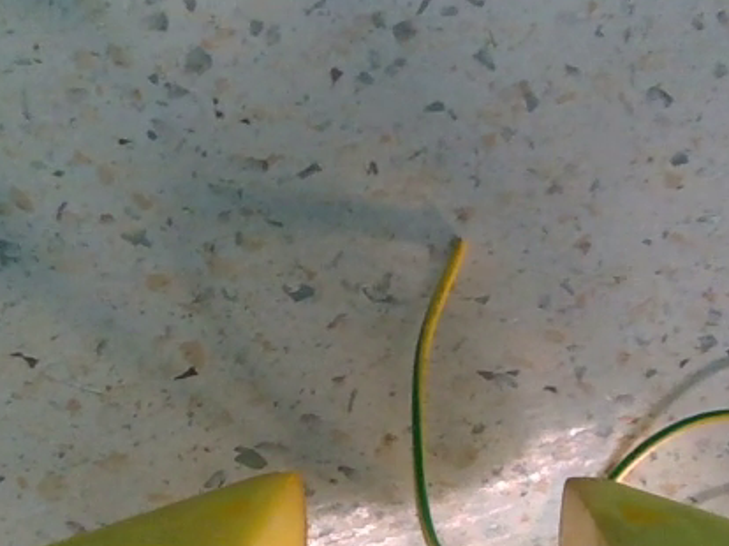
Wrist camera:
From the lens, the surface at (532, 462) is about 11.1cm away.
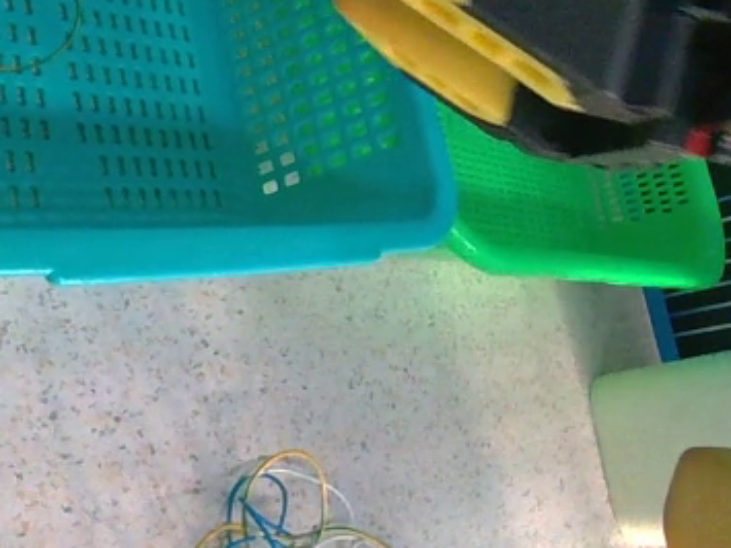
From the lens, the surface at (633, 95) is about 16.3cm away.
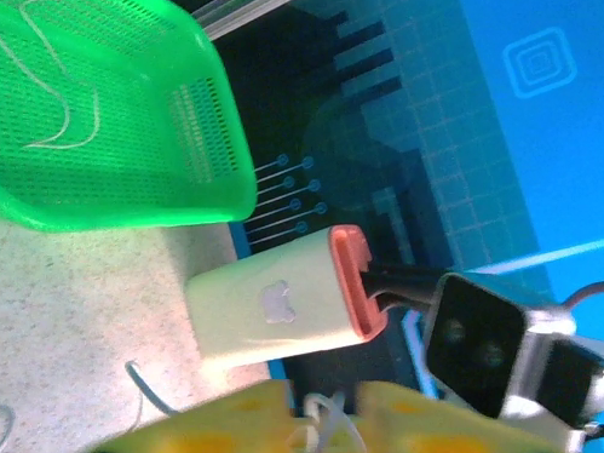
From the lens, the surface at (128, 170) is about 54.4cm away.
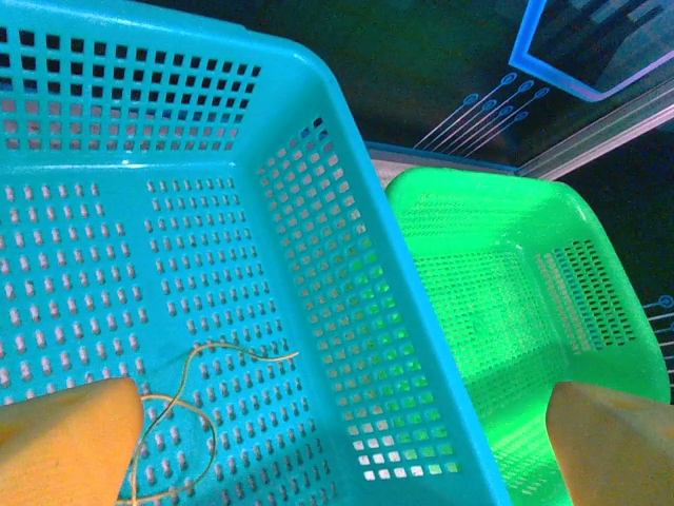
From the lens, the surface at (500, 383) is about 42.9cm away.
